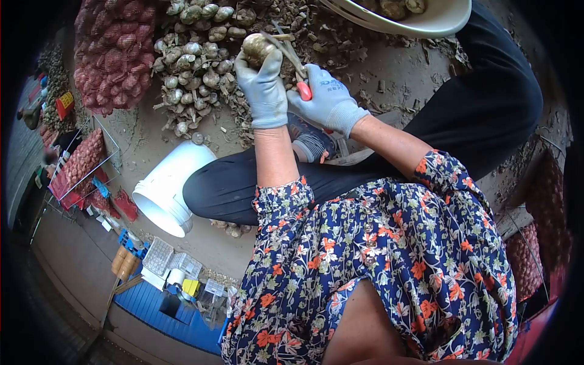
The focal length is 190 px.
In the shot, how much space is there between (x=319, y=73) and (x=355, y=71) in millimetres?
268

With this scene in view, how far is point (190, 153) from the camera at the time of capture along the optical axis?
71.4 centimetres

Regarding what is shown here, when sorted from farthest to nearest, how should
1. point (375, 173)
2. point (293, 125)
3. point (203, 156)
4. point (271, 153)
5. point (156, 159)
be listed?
point (156, 159)
point (203, 156)
point (293, 125)
point (375, 173)
point (271, 153)

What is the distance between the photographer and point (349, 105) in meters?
0.262

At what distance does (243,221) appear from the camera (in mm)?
414

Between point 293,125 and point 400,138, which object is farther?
point 293,125

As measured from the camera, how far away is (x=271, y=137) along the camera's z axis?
0.294 metres

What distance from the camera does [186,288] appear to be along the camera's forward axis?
454.7 cm

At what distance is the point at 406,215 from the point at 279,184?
8.18 inches

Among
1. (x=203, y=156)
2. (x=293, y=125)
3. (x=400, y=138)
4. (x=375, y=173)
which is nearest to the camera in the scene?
(x=400, y=138)

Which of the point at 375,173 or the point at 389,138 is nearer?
the point at 389,138

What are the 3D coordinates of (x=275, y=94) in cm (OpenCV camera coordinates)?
(-2.5, -14.2, 25.7)

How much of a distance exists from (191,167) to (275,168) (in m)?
0.519

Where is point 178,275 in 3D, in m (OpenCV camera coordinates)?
(-1.876, 1.422, 2.419)

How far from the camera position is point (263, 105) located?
0.259 m

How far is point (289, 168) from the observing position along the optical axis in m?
0.325

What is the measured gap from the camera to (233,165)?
0.407 meters

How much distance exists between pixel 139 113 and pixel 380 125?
114.1 cm

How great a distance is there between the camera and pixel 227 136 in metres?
0.731

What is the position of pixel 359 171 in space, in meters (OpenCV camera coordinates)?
(0.137, -0.037, 0.365)

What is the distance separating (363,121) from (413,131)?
0.107 meters

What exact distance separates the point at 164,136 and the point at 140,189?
385mm
